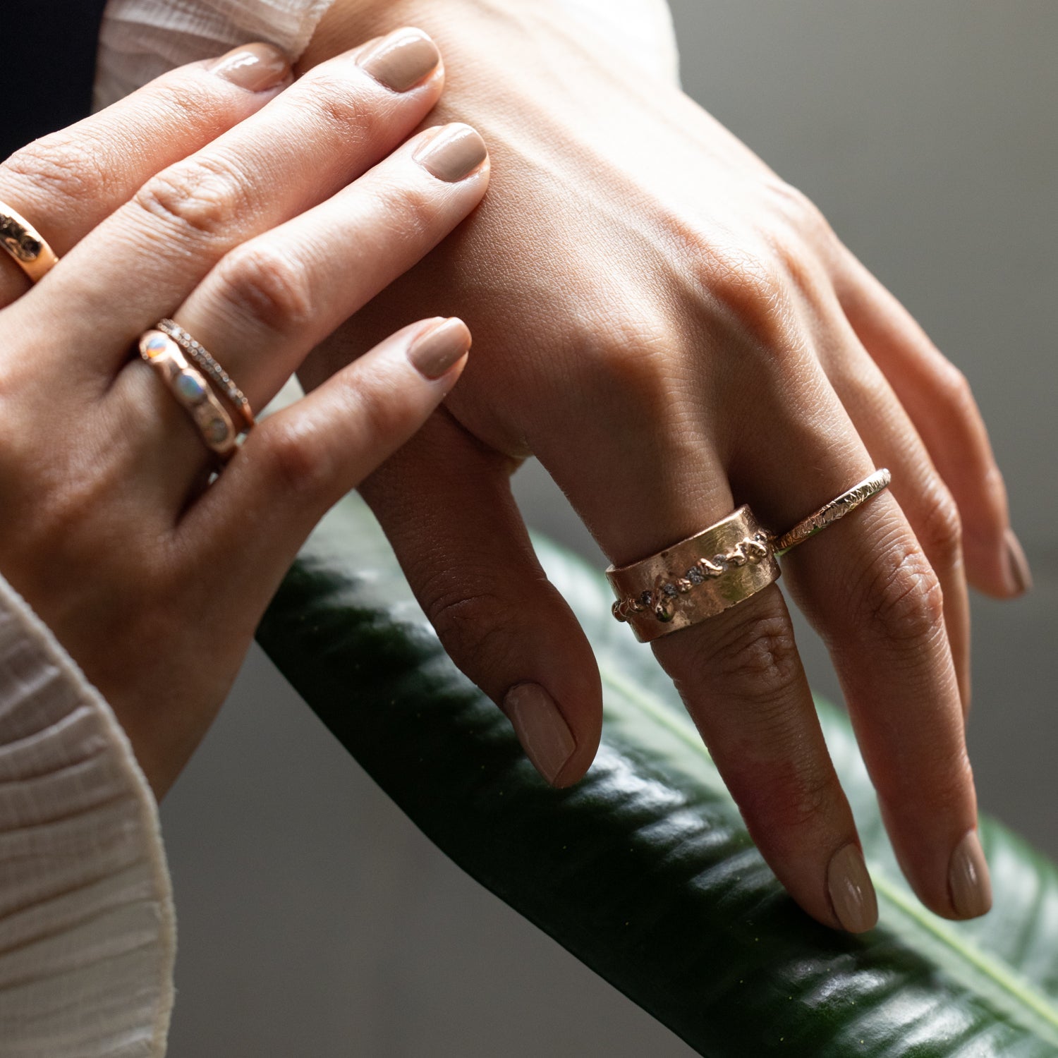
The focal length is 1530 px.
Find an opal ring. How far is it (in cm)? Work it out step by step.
Pixel: (190, 391)
Edges: (147, 331), (234, 453)
Apparent size = sqrt((234 - 147)^2 + (453 - 331)^2) = 150 px
Physical size ≈ 1.7 cm
Depth = focal length * physical size / apparent size = 1530 * 1.7 / 150 = 17.3 cm
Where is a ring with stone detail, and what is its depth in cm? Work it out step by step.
Pixel: (695, 577)
Edges: (615, 615), (771, 541)
Apparent size = sqrt((771 - 615)^2 + (615 - 541)^2) = 173 px
Physical size ≈ 2.3 cm
Depth = focal length * physical size / apparent size = 1530 * 2.3 / 173 = 20.3 cm
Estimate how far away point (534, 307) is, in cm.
20.5
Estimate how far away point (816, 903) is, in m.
0.203
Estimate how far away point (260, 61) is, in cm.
22.4
